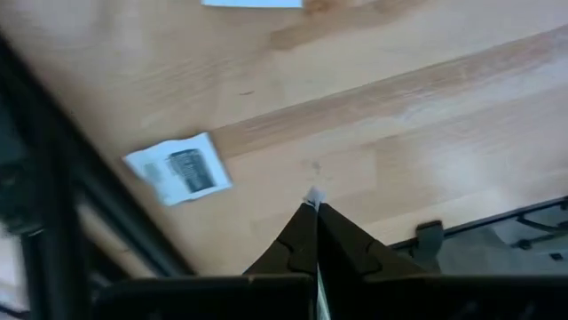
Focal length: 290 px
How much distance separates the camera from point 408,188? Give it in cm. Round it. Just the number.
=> 25
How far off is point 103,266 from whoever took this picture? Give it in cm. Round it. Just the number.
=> 24
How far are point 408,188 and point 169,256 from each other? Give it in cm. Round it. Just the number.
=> 21
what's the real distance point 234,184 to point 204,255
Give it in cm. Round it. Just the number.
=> 9
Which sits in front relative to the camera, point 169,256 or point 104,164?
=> point 104,164
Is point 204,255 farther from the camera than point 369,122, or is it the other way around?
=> point 204,255
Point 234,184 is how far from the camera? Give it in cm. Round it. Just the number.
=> 22
